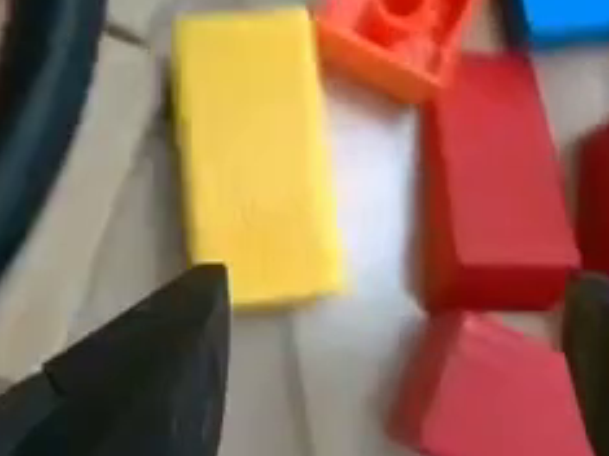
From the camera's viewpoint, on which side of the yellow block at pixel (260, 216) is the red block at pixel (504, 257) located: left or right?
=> right
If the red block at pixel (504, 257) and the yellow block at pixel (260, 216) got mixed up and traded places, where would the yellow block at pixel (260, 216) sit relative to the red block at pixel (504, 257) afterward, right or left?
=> right
